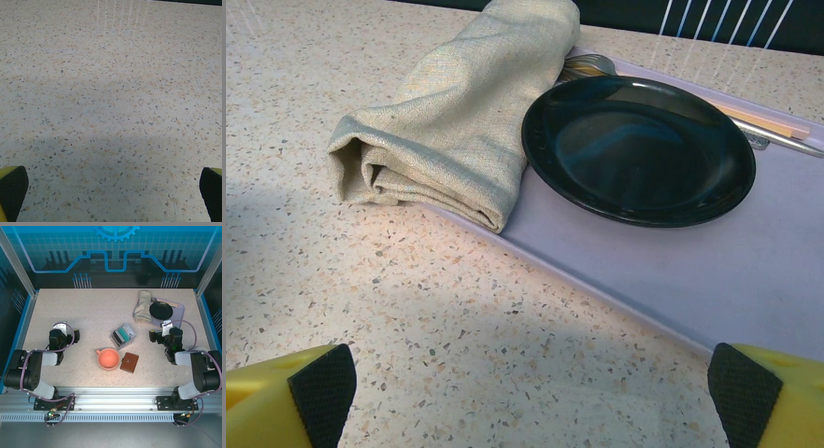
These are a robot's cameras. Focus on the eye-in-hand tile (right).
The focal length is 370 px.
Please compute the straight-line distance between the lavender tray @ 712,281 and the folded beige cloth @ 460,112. approx. 18.3 cm
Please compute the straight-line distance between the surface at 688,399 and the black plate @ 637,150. approx. 15.5 cm
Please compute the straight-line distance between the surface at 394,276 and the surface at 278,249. approx. 6.9 cm
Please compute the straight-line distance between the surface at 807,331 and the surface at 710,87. approx. 24.2 cm
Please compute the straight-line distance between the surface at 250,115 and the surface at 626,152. approx. 28.0 cm
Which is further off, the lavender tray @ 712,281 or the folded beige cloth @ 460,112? the folded beige cloth
